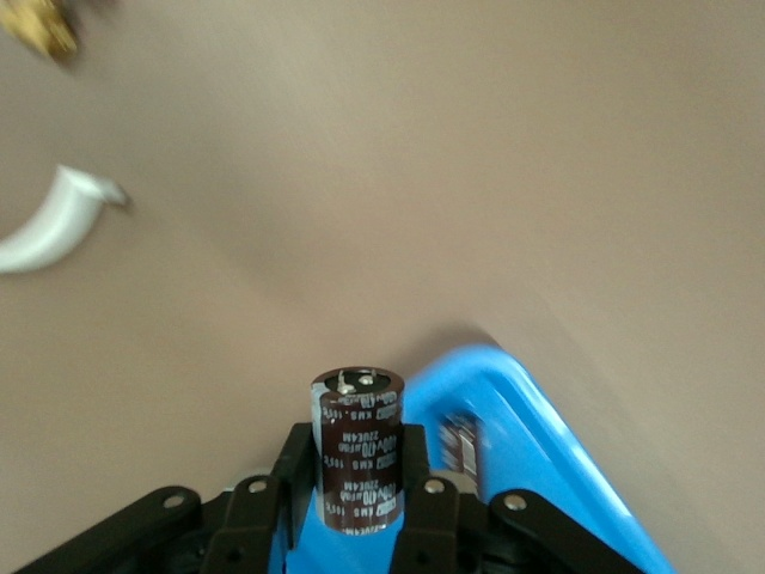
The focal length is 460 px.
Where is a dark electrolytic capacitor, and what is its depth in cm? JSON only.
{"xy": [356, 400], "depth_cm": 13.4}
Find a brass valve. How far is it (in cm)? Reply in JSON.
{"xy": [38, 23], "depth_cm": 30.0}
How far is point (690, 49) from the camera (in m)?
0.31
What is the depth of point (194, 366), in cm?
34.3
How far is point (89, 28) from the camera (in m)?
0.32
